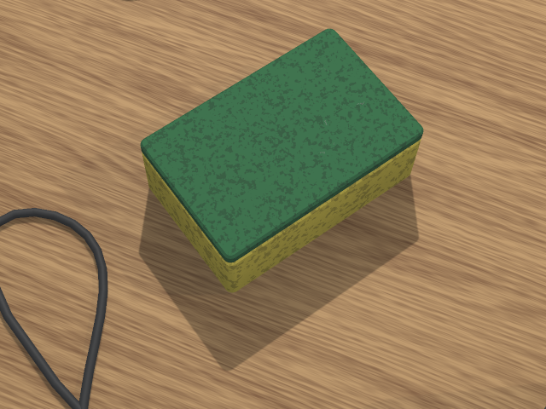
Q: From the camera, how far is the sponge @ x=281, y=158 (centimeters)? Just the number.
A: 41.7
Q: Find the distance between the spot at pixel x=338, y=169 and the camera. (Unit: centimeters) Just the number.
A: 41.5
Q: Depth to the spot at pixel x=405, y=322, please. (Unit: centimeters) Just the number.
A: 42.9
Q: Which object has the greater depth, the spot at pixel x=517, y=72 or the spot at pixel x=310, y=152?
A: spot at pixel x=517, y=72
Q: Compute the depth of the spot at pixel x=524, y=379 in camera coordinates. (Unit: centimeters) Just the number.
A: 41.9
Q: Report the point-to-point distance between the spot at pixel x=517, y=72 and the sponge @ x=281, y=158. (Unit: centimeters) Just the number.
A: 14.1
